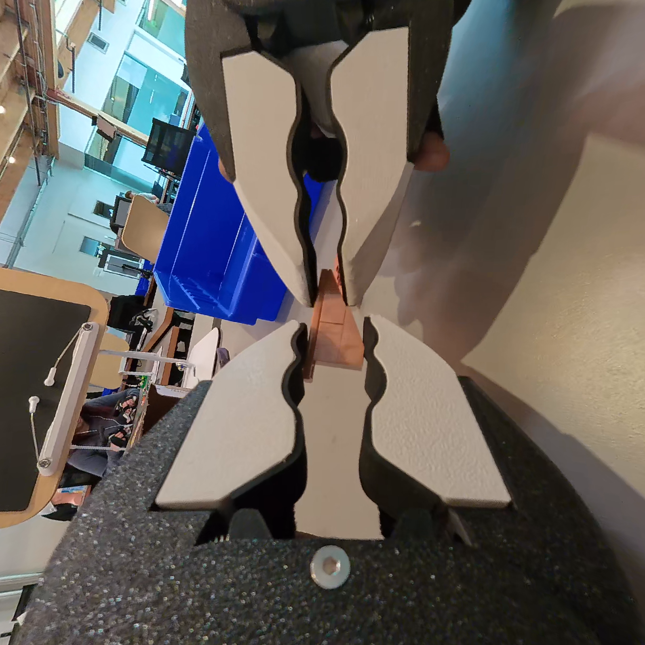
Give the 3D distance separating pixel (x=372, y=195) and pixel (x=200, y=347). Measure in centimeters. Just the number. 50.7
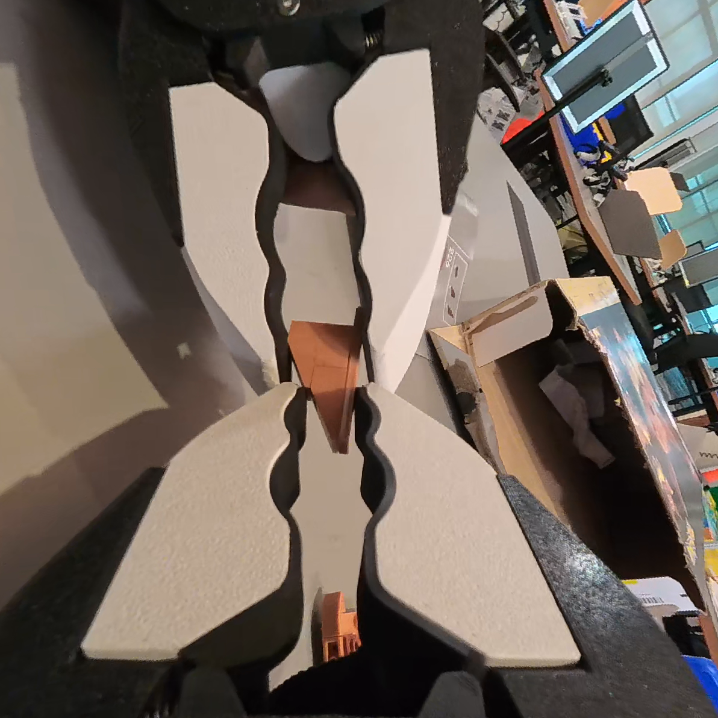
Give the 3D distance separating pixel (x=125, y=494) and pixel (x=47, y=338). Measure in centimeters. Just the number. 9.3
